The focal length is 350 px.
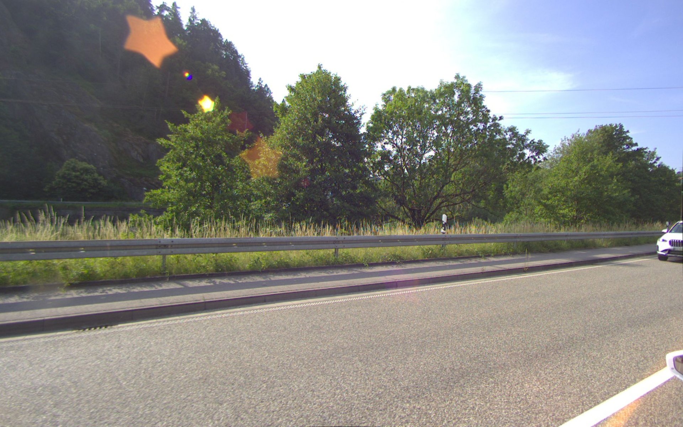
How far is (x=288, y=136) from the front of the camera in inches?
761

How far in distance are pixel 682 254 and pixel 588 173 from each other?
590 inches

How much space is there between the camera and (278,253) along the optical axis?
836cm

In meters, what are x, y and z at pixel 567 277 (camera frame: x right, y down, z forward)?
(5.72, 1.50, 8.99)

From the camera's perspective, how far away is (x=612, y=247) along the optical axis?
52.9 ft

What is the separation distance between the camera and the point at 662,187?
5129 centimetres

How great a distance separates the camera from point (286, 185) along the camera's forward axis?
718 inches

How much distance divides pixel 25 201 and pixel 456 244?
70.4 meters

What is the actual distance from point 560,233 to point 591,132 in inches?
1347

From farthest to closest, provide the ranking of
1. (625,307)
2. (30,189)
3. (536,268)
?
1. (30,189)
2. (536,268)
3. (625,307)

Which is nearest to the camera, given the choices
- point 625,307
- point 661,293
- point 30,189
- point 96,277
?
point 625,307

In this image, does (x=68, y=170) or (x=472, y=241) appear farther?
(x=68, y=170)

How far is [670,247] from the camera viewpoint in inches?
565

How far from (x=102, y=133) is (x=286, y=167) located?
73.3 meters

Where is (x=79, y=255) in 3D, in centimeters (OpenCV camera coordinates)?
(-468, 67, 620)

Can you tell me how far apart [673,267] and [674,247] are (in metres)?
4.27

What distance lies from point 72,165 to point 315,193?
69.6 m

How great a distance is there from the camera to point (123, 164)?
245 feet

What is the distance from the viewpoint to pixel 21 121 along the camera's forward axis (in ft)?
236

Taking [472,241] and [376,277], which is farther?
[472,241]

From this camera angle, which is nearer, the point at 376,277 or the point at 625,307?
the point at 625,307

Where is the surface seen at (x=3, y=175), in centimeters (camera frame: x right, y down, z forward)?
(-6078, -688, 6240)

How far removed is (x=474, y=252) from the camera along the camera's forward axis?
11.7m
